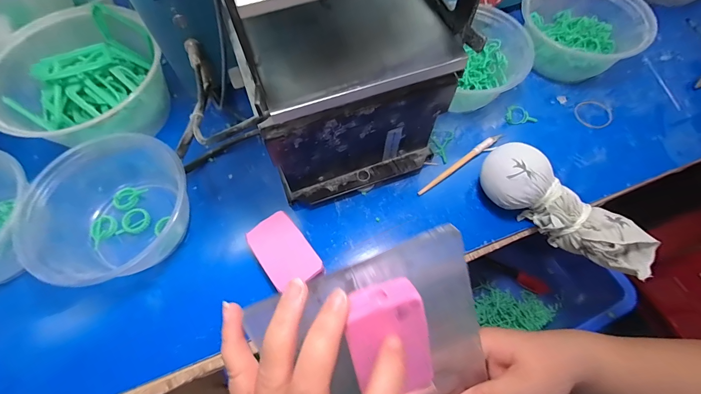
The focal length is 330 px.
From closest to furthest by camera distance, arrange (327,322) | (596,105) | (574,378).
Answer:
(327,322) → (574,378) → (596,105)

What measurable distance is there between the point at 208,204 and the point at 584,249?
0.35m

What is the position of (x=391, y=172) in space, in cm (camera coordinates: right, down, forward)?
(4.2, -2.5, 33.0)

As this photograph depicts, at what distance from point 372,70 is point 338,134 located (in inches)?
2.37

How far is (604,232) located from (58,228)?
0.47 m

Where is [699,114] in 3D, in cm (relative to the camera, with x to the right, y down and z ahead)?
(39.4, -9.3, 36.8)

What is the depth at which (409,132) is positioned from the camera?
0.989 feet

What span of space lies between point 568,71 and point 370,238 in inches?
11.64

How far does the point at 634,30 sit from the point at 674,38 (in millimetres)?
94

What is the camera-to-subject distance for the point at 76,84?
317 mm

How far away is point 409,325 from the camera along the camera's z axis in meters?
0.18

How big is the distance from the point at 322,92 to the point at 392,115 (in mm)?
77

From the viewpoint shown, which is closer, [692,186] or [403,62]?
[403,62]

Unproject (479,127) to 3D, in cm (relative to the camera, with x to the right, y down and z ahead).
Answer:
(14.7, -7.9, 36.9)

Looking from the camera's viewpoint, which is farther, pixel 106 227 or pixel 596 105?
pixel 596 105

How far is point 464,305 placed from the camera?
21.5cm

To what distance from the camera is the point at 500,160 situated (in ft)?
0.97

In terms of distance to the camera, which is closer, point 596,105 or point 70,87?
point 70,87

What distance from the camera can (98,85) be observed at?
32.2cm

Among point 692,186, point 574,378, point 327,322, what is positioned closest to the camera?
point 327,322

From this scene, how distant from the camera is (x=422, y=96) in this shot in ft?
0.84

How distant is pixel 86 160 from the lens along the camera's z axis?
0.992 feet

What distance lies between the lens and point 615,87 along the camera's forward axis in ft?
1.26
